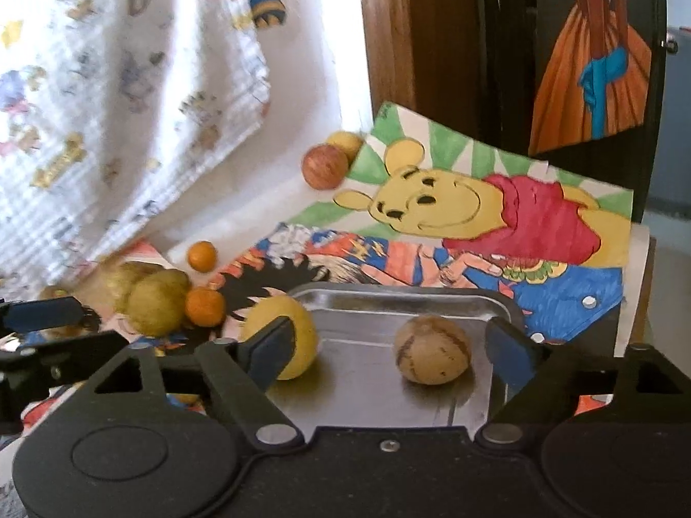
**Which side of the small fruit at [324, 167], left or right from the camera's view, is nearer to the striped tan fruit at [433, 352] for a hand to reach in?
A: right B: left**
A

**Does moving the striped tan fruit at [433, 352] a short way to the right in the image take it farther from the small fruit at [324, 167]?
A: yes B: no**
A

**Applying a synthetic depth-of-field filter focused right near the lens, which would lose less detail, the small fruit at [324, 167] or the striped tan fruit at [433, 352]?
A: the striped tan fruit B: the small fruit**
A

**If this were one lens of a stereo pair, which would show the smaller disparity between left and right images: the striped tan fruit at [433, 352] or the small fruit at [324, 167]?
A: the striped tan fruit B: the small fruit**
B

